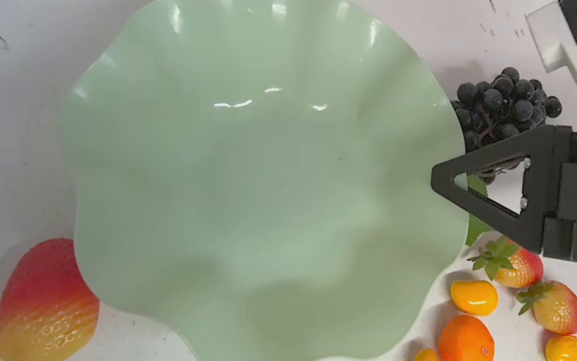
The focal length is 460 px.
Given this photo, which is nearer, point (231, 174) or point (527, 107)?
point (231, 174)

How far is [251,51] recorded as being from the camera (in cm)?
31.4

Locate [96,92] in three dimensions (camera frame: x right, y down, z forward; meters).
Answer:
(-0.095, -0.044, 0.266)

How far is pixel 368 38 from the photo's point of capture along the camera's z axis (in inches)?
12.41

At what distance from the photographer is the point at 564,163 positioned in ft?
0.667

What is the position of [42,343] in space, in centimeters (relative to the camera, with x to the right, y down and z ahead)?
(-10.6, 6.7, 24.9)

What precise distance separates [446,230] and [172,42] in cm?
19.7

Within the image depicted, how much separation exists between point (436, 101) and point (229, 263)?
0.167 metres

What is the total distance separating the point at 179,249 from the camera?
27.9cm

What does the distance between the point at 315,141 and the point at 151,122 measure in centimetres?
10.8

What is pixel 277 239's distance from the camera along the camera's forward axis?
1.016 ft

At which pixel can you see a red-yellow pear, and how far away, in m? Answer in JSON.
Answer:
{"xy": [46, 309], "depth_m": 0.249}

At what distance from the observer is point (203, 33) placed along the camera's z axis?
0.295m

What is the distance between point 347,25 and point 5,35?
20.0 centimetres

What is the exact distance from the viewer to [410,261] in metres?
0.285

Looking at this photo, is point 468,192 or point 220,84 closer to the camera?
point 468,192

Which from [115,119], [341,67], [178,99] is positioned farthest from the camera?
[341,67]

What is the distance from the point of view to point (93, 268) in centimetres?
22.8
